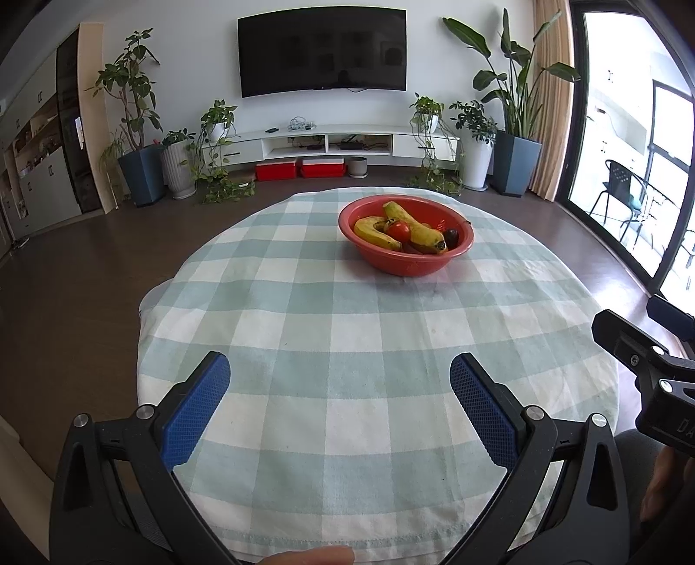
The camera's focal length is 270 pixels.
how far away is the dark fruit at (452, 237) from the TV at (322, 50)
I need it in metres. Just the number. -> 2.25
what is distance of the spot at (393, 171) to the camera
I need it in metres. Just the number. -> 2.41
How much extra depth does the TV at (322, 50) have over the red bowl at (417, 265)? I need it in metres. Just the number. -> 1.29
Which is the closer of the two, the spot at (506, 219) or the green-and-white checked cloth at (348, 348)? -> green-and-white checked cloth at (348, 348)
